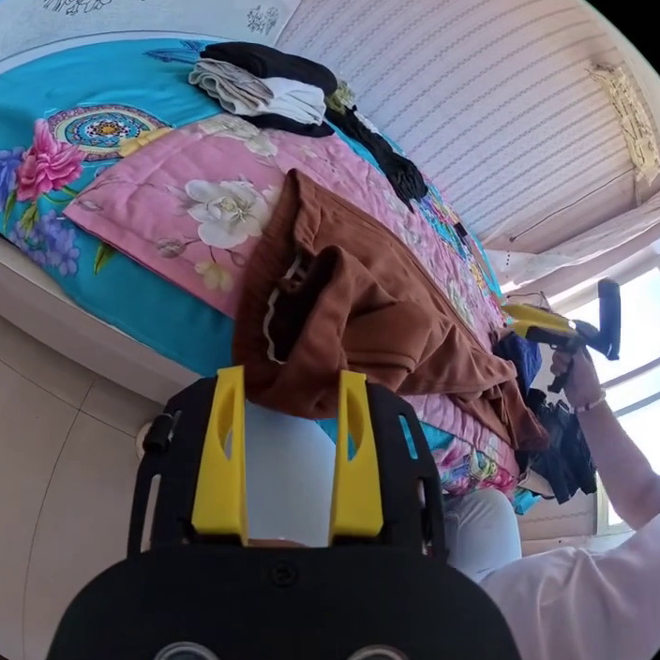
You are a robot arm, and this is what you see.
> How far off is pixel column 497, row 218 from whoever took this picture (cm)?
205.9 centimetres
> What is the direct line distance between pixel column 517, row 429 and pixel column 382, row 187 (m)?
0.882 metres
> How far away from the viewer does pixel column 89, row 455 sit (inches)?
17.4 inches
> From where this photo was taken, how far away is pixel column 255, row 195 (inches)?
12.8 inches
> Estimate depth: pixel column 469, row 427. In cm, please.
51.3 centimetres
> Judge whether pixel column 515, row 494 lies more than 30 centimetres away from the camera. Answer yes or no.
yes
